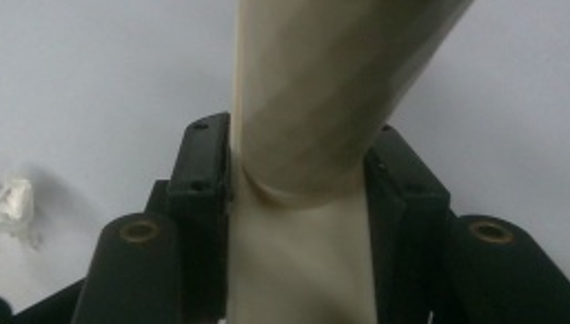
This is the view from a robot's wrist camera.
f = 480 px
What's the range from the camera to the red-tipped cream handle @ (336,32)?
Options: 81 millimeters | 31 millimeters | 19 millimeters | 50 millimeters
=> 50 millimeters
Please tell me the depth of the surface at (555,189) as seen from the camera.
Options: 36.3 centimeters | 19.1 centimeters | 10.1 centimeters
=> 19.1 centimeters
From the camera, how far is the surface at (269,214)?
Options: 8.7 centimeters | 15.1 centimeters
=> 8.7 centimeters
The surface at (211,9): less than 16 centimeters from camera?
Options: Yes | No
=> No
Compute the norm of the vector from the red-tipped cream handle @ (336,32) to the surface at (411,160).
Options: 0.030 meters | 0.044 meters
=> 0.044 meters
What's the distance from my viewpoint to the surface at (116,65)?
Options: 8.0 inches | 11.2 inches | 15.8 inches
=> 8.0 inches
